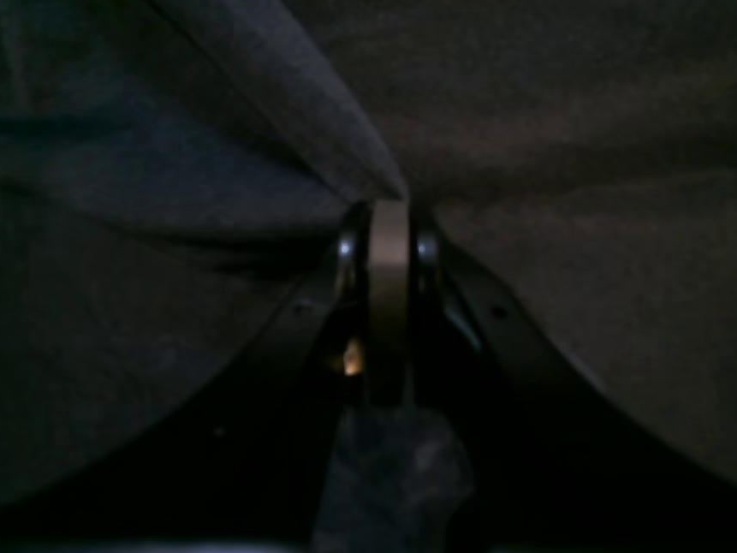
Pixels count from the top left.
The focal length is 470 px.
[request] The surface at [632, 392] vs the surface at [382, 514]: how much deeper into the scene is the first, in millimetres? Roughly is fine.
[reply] 22 millimeters
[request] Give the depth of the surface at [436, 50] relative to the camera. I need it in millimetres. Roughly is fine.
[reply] 161 millimeters
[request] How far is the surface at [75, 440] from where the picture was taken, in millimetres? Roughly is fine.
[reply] 154 millimeters
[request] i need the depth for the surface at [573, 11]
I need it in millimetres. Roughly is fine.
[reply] 158 millimeters
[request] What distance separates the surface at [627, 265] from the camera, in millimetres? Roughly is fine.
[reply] 158 millimeters
